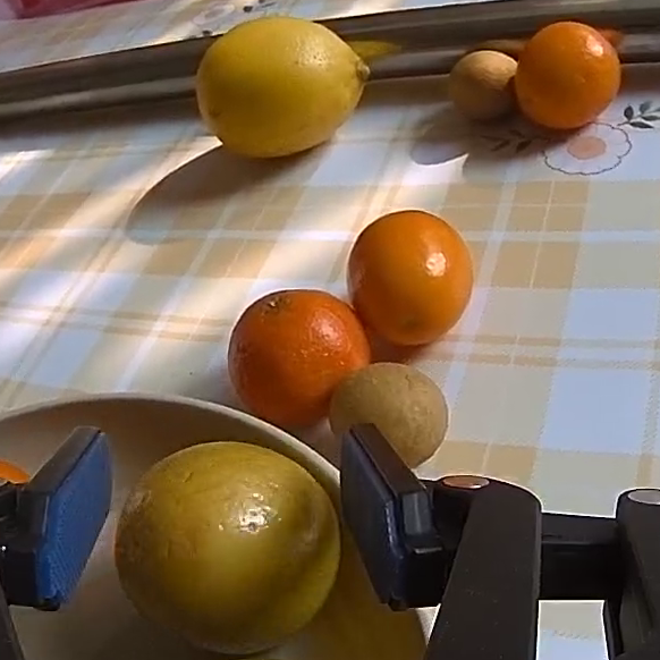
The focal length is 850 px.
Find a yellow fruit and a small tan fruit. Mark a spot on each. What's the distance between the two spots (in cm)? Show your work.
Yellow fruit: pixel (279, 84), depth ≈ 29.6 cm
Small tan fruit: pixel (481, 78), depth ≈ 28.3 cm
Difference in the image plane ≈ 7.0 cm
Depth difference = 29.6 - 28.3 = 1.3 cm
Straight-line distance = √(difference in the image plane² + depth difference²) = √(7.0² + 1.3²) = 7.1 cm
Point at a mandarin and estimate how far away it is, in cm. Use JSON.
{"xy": [293, 345], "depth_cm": 21.1}
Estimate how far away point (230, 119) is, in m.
0.306
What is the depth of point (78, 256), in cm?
32.8
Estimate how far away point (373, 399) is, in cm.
19.2
